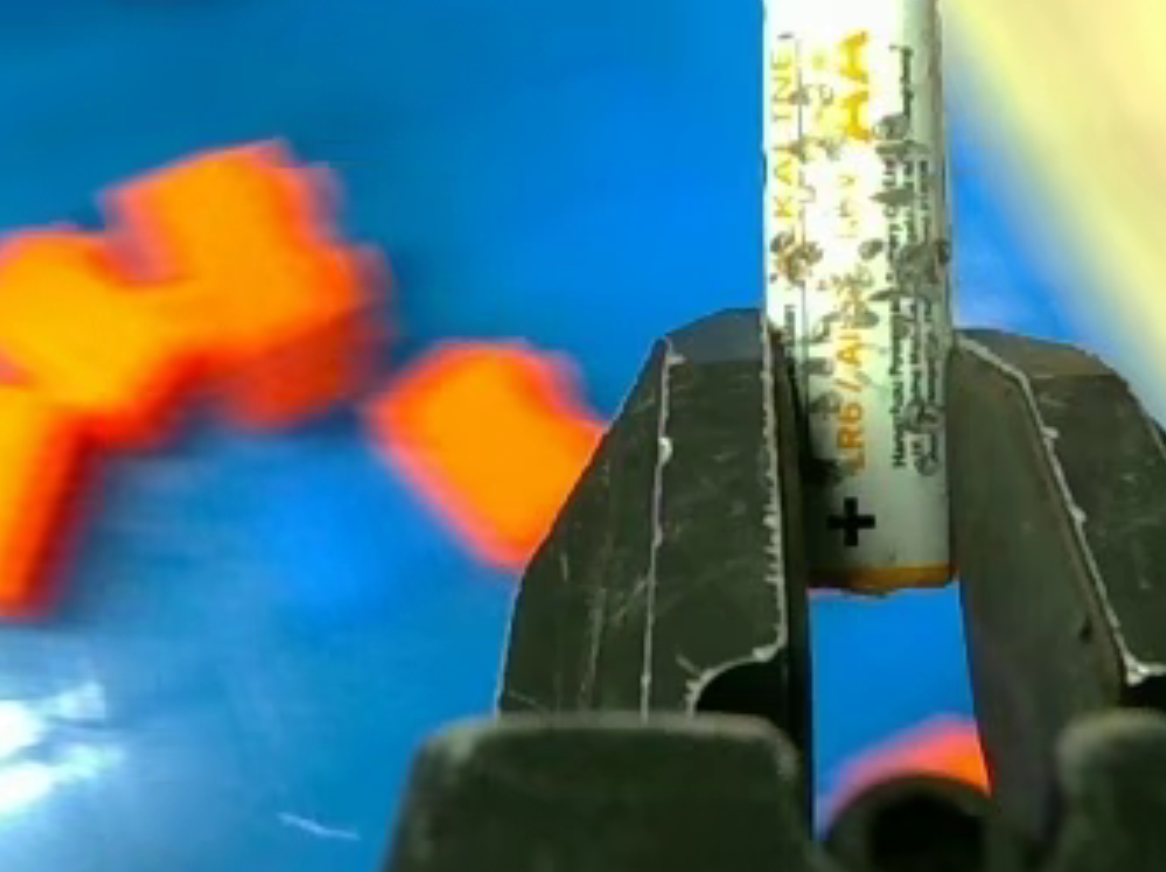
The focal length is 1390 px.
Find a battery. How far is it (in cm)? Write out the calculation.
Pixel: (859, 250)
Edge pixels: (765, 269), (950, 269)
Span in the image = 950 - 765 = 185 px
Actual span: about 1.4 cm
Depth = focal length * actual span / span in the image = 1390 * 1.4 / 185 = 10.5 cm
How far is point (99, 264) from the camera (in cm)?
21.7
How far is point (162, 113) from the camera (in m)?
0.234
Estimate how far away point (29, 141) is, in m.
0.228
